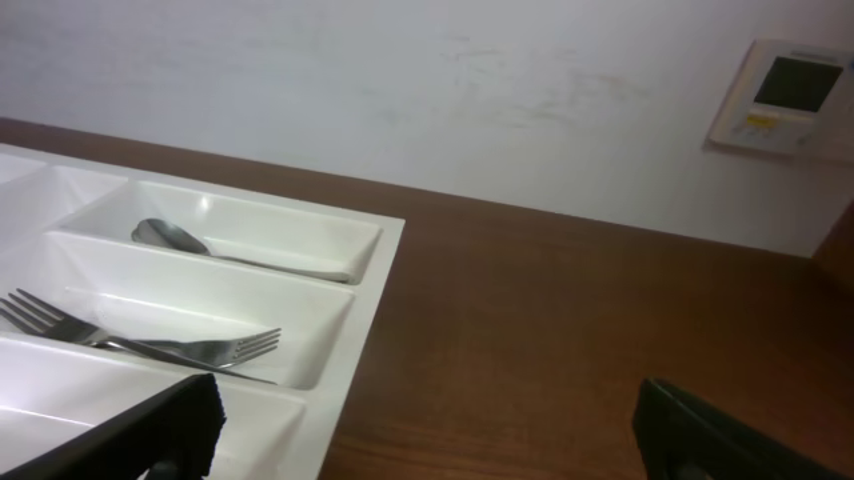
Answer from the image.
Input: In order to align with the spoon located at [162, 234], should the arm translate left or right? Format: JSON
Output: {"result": "left"}
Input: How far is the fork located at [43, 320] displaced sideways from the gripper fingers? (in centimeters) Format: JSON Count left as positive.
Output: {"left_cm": 26.5}
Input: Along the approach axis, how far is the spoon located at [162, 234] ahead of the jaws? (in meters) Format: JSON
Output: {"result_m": 0.288}
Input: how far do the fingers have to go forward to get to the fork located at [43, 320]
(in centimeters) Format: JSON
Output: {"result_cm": 17.3}
